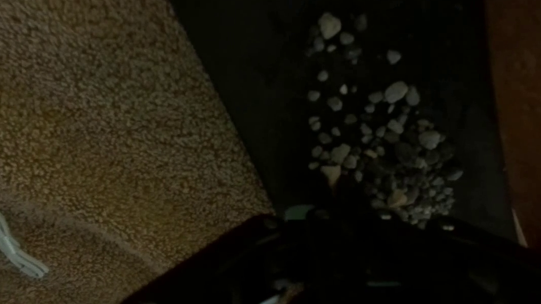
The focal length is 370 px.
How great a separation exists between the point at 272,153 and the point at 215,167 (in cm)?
2.8

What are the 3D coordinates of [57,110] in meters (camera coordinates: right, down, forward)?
(-0.095, -0.018, 0.164)

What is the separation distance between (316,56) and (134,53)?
0.076 metres

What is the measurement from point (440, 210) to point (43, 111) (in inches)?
7.33

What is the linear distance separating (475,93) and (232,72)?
0.100m

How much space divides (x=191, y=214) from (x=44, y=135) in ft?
0.250

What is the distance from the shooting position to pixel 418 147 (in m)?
0.165

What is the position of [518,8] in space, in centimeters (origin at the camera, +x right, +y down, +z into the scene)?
(10.3, -6.0, 15.9)

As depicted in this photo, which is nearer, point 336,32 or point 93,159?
point 336,32

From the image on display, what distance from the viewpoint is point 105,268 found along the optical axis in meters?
0.198

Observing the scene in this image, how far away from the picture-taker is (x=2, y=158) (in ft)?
0.561

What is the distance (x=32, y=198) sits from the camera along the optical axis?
180 mm

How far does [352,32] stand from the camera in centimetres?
14.7

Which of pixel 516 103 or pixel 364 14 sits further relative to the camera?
pixel 516 103

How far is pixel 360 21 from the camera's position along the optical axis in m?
0.146

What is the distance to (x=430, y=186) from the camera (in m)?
0.171

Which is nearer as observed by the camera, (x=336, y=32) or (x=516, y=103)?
(x=336, y=32)

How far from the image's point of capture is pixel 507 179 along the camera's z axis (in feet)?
0.622

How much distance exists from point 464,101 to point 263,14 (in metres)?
0.090

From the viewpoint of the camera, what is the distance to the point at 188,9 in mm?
145

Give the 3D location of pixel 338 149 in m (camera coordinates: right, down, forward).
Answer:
(0.030, -0.001, 0.168)
